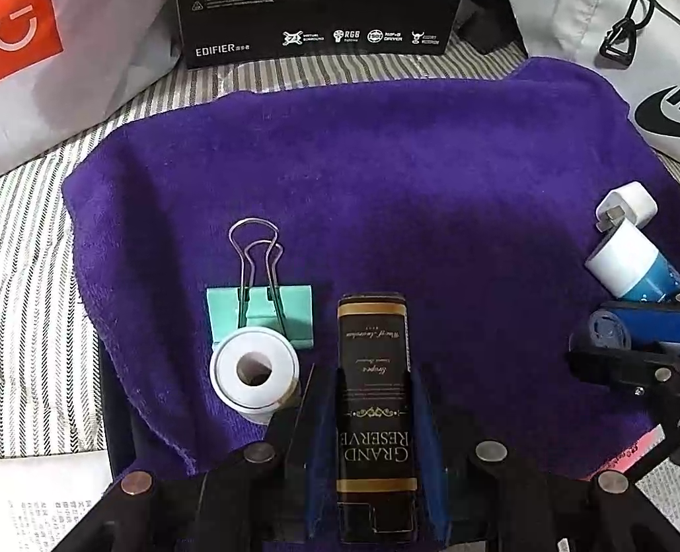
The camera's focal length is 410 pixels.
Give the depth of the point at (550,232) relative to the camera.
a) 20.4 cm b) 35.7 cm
a)
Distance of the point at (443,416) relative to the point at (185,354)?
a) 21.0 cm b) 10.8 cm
b)
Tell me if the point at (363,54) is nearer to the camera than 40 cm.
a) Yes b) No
a)
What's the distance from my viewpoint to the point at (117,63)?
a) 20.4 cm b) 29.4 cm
a)
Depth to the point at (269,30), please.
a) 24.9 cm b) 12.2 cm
a)
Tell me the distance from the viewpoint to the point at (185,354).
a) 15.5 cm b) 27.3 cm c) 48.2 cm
a)
